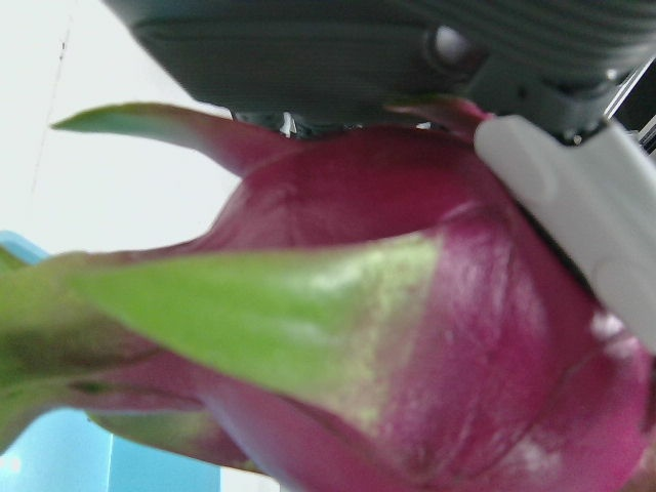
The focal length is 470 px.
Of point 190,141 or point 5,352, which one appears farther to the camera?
point 190,141

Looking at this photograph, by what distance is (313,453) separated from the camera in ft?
0.30

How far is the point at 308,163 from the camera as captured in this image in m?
0.10

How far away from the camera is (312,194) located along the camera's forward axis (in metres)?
0.10

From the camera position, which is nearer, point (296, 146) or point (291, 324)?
point (291, 324)

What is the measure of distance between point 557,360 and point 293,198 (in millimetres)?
59

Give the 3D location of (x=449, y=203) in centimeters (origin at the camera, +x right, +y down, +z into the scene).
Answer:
(2.2, -0.7, 8.8)

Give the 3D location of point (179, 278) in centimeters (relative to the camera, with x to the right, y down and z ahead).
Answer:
(-2.6, 0.6, 8.1)

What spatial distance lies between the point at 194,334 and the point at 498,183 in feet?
0.21

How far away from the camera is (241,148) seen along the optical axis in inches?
4.25

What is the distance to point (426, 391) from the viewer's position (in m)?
0.09

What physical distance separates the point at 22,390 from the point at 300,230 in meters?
0.06

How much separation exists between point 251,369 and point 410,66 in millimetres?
62

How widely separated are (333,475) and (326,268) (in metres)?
0.04

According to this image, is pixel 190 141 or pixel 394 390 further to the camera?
pixel 190 141

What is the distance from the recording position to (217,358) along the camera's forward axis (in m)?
0.08

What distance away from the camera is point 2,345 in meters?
0.09

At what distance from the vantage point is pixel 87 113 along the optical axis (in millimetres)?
116

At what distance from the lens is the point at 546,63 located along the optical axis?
2.95 inches

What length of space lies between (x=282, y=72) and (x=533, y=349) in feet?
0.24

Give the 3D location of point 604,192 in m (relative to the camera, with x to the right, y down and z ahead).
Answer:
(0.048, -0.009, 0.082)
